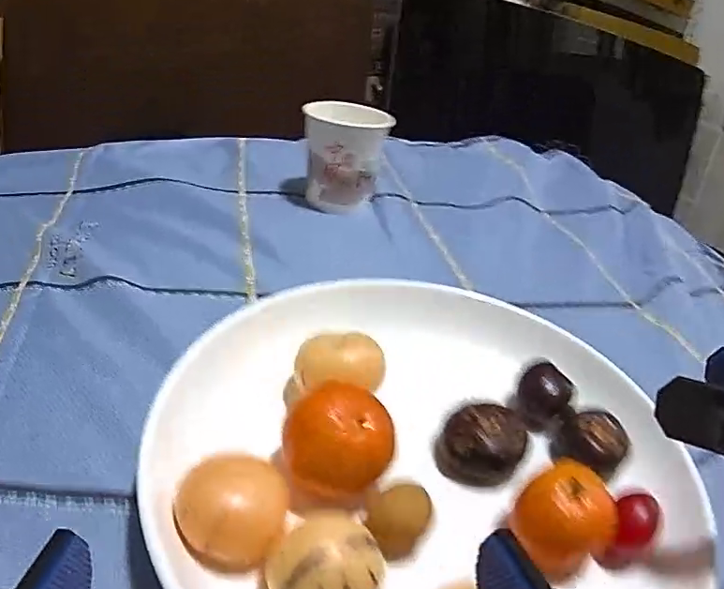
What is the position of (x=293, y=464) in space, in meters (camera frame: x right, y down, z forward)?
(-0.026, 0.066, 0.216)

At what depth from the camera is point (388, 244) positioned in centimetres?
45.4

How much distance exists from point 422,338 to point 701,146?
171.6 cm

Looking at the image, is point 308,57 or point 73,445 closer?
point 73,445

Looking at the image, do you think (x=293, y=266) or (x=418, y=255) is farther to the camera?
(x=418, y=255)

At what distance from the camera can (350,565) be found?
0.562 feet

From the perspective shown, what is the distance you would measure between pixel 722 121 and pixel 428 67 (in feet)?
3.241

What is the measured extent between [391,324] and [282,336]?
0.213 feet

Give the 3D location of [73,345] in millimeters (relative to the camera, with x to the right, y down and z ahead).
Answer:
(-159, 25, 291)

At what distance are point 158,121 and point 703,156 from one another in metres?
1.570

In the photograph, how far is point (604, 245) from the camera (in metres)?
0.535

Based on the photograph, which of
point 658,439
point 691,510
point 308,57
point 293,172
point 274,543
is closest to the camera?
point 274,543

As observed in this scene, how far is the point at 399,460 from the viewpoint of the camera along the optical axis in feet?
0.840

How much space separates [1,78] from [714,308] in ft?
4.264

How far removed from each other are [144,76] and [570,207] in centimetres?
93.7

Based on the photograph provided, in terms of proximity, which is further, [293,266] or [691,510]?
[293,266]

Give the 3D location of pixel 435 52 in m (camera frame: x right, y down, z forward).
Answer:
(0.178, -0.550, 1.221)

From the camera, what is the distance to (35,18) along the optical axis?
3.250ft

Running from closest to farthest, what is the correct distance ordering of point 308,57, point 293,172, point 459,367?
point 459,367 → point 293,172 → point 308,57

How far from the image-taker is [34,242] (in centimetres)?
37.8

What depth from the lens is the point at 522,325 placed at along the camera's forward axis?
324 millimetres

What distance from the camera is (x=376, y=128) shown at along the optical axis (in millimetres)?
442

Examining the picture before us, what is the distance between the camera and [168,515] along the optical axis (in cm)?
18.3
